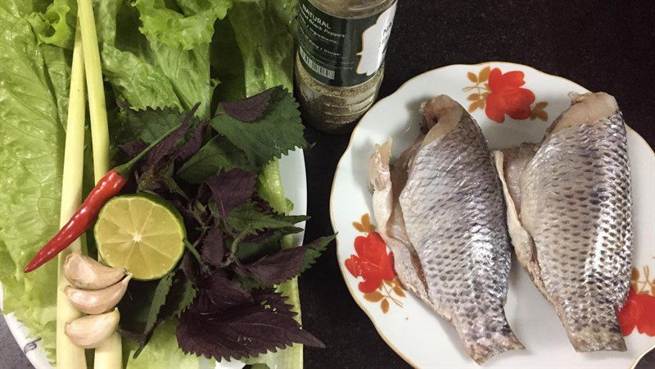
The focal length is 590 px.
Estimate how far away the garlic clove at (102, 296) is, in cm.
27.7
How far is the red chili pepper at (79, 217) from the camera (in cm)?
28.8
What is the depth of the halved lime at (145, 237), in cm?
28.5
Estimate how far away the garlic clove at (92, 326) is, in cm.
27.9
